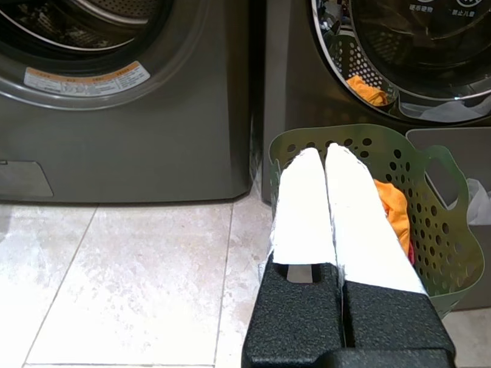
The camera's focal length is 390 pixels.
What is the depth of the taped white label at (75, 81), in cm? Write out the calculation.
Physical size ~ 24.7 cm
Edges: (25, 84), (148, 77)
Size in pixels = sqrt((148 - 25)**2 + (84 - 77)**2) = 123 px
Distance from the camera = focal length * physical size / size in pixels = 390 * 24.7 / 123 = 78.3 cm
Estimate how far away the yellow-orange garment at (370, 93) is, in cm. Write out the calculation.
Physical size ~ 9.7 cm
Edges: (348, 79), (387, 104)
Size in pixels = sqrt((387 - 348)**2 + (104 - 79)**2) = 46 px
Distance from the camera = focal length * physical size / size in pixels = 390 * 9.7 / 46 = 82.2 cm
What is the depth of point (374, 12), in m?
0.688
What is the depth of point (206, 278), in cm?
85.0
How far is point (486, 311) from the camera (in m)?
0.842
